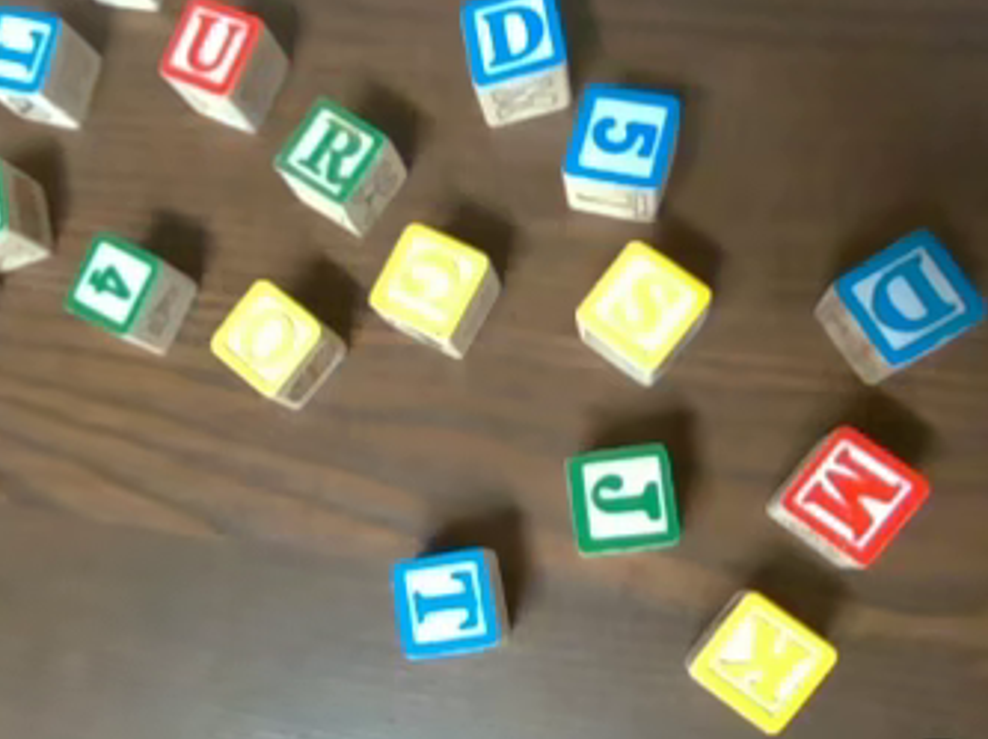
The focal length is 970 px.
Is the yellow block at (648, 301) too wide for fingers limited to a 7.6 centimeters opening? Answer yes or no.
no
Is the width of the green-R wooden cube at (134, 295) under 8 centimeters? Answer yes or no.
yes
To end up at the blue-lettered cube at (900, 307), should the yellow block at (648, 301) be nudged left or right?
right
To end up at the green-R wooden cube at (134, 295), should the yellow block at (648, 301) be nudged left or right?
left
